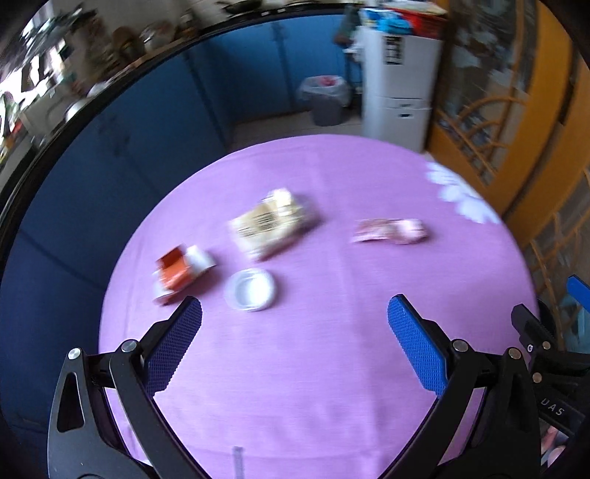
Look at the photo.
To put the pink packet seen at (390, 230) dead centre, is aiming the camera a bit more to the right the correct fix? yes
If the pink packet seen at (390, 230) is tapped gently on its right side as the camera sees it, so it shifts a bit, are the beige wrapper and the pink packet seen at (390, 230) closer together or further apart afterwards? closer together
